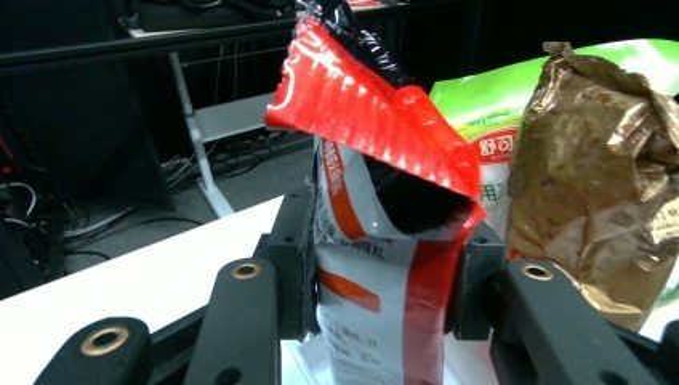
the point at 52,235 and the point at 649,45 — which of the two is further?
the point at 52,235

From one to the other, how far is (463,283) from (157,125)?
1.811m

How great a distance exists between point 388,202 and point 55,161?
171.2 cm

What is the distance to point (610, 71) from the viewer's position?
0.416 feet

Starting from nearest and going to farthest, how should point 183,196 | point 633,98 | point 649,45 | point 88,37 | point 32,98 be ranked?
point 633,98 → point 649,45 → point 88,37 → point 32,98 → point 183,196

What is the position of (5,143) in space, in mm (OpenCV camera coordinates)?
(-1228, -181, 1271)

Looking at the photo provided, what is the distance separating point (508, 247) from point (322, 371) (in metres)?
0.140

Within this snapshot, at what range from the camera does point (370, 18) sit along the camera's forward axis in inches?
45.62

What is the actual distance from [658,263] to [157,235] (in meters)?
1.561

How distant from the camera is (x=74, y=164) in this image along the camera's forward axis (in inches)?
52.63

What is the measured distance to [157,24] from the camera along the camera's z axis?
955mm

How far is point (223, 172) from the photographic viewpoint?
182.0 cm

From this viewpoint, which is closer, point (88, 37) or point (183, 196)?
point (88, 37)

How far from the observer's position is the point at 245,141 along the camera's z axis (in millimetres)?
2036

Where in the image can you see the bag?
[377,161]

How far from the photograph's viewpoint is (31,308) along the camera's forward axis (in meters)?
0.299

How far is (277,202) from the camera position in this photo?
414 millimetres

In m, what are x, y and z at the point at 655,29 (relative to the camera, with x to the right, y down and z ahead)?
(0.861, -0.444, 0.943)
